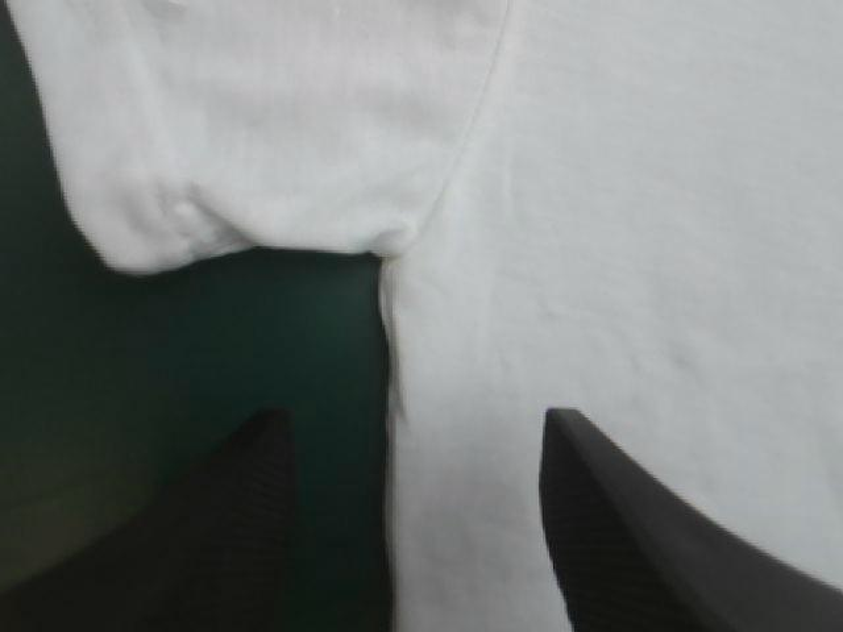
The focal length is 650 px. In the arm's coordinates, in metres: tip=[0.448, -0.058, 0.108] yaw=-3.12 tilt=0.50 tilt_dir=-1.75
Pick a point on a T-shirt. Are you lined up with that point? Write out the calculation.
T-shirt: at (593, 190)
Going straight down, the gripper lands at: (416, 444)
Offset right in the image ≈ 0.042 m
Offset up in the image ≈ 0.054 m
Image right, in the arm's axes = (cos(yaw), sin(yaw)) = (cos(-3.12), sin(-3.12)) = (-1.000, -0.022)
Image up, in the arm's axes = (-sin(yaw), cos(yaw)) = (0.022, -1.000)
Move = offset right × image right + offset up × image up = 0.042 × (-1.000, -0.022) + 0.054 × (0.022, -1.000) = (-0.041, -0.055) m
Target = tip + move = (0.448, -0.058) + (-0.041, -0.055) = (0.407, -0.113) m
Distance to move = √((-0.041)² + (-0.055)²) = 0.069 m
Lined up (within 0.02 m)? 0.069 ≥ 0.02, so no
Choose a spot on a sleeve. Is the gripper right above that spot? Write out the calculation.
Sleeve: at (217, 125)
Going straight down, the gripper lands at: (416, 444)
Offset right in the image ≈ -0.040 m
Offset up in the image ≈ 0.066 m
Image right, in the arm's axes = (cos(yaw), sin(yaw)) = (cos(-3.12), sin(-3.12)) = (-1.000, -0.022)
Image up, in the arm's axes = (-sin(yaw), cos(yaw)) = (0.022, -1.000)
Move = offset right × image right + offset up × image up = -0.040 × (-1.000, -0.022) + 0.066 × (0.022, -1.000) = (0.041, -0.065) m
Target = tip + move = (0.448, -0.058) + (0.041, -0.065) = (0.489, -0.123) m
Distance to move = √(0.041² + (-0.065)²) = 0.077 m
Lined up (within 0.02 m)? 0.077 ≥ 0.02, so no
